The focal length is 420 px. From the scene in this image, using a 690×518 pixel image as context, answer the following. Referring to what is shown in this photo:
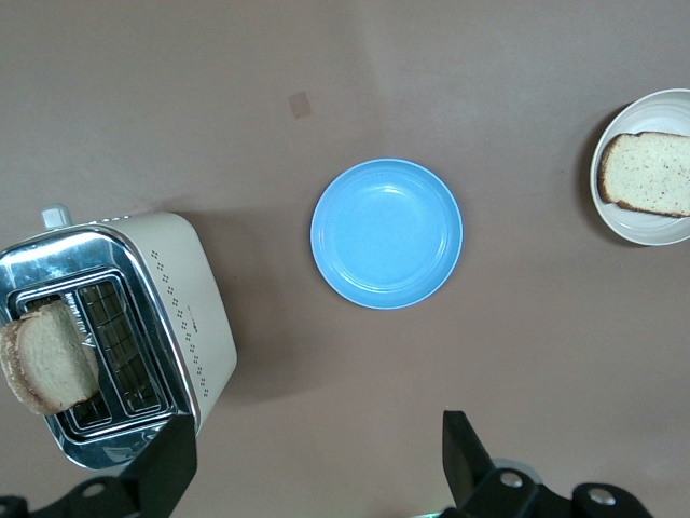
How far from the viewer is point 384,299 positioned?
574 millimetres

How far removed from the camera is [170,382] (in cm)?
41.5

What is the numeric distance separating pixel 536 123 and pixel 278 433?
0.568m

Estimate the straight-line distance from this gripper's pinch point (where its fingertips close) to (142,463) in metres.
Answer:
0.068

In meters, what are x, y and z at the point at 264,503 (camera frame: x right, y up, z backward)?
(-0.131, -0.376, -0.649)

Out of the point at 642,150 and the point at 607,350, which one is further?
the point at 607,350

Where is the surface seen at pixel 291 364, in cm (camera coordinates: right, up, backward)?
(-8.2, -14.6, -60.4)

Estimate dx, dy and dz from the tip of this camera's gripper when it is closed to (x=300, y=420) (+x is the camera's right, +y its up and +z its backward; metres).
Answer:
(-0.061, -0.172, -0.458)

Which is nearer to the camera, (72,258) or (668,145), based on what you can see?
(72,258)

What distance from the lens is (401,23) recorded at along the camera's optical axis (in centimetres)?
51.9

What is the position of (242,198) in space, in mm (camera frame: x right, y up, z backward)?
(-142, 87, -557)

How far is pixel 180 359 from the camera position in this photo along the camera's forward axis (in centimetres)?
41.4

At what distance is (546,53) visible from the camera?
20.83 inches

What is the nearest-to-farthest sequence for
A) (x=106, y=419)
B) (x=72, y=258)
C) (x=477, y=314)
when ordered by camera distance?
(x=72, y=258)
(x=106, y=419)
(x=477, y=314)

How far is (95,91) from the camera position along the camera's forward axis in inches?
20.74

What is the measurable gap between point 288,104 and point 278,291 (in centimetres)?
24.9

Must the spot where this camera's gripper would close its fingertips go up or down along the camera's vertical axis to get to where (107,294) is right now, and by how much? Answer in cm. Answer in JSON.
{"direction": "up", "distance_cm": 3.2}

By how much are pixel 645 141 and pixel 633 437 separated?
1.448 ft

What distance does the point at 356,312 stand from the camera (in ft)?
1.939

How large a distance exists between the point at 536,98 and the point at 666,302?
0.351 meters

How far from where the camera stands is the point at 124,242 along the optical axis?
1.266ft

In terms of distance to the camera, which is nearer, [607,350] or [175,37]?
[175,37]

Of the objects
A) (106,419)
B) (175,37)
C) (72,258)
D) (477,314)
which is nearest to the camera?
(72,258)

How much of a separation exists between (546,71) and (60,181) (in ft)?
2.132

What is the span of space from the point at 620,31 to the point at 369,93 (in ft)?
1.075

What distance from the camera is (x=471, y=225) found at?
1.871 ft

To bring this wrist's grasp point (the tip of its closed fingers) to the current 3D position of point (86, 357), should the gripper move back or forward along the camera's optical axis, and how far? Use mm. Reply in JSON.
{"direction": "forward", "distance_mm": 243}
